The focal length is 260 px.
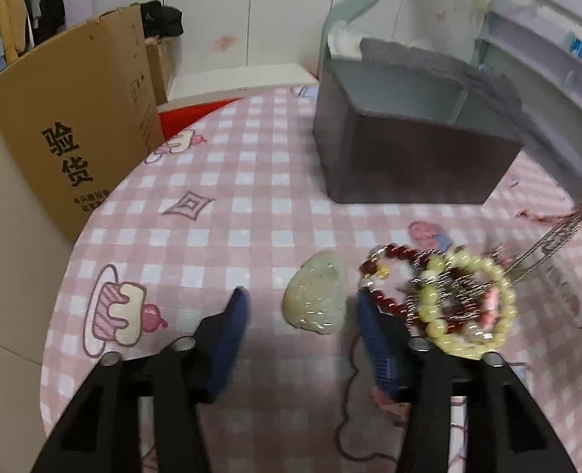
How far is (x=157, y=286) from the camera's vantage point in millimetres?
126

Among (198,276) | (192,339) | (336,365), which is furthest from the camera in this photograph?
(198,276)

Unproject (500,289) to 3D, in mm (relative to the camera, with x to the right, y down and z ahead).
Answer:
(125, 33, 121)

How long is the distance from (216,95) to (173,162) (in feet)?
2.997

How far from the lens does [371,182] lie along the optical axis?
6.03 inches

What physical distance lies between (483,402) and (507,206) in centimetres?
21.1

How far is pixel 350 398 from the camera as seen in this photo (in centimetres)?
10.1

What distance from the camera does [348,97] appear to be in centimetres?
12.4

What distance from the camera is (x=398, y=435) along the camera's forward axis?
89mm

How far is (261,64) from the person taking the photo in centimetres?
112.5

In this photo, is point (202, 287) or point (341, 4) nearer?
point (202, 287)

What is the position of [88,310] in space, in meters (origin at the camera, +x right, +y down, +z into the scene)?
(-0.113, 0.042, 0.112)

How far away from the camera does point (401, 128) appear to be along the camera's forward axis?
12.0 centimetres

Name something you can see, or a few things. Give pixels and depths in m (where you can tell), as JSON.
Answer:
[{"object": "grey box", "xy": [408, 134], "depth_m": 0.123}, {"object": "tall cardboard carton", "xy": [73, 117]}, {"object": "pale green jade pendant", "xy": [316, 298], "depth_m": 0.123}]

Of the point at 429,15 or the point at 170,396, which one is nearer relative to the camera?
the point at 170,396

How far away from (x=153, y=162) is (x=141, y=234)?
0.070 metres

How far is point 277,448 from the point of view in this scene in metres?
0.087

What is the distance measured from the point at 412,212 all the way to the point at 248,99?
192 millimetres
